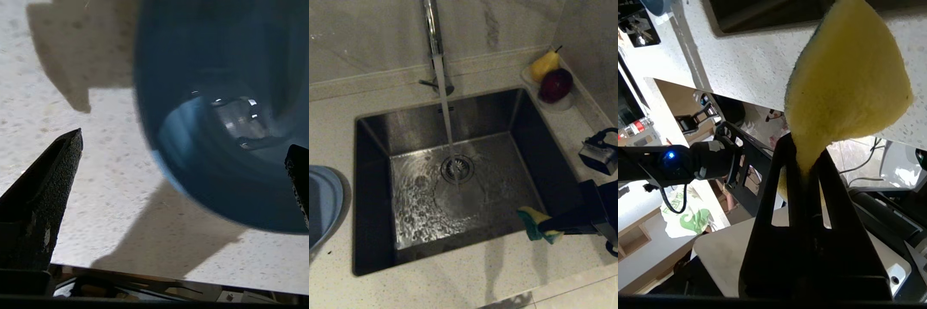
What's the distance from my viewpoint to the spot at 5,80? Answer in m. A rough figure will do. 0.13 m from the camera.
Next, the distance between the spot at 235,139 and the slate-blue plate near 270,128. Answer in m. A rough figure will do. It's about 0.02 m.
how far apart the spot at 112,31 and the spot at 159,127
Answer in m. A rough figure will do. Around 0.04 m, point to point.
How far is the slate-blue plate near 270,128 from where the picture was taken? Answer in m. A rough figure will do. About 0.15 m from the camera.
Depth of the spot at 159,127 from the viewer? Answer in m. A rough figure will do. Close to 0.12 m.
Tell me the distance from the camera to the spot at 235,139. Answer in m. A rough figure will do. Estimated at 0.15 m.
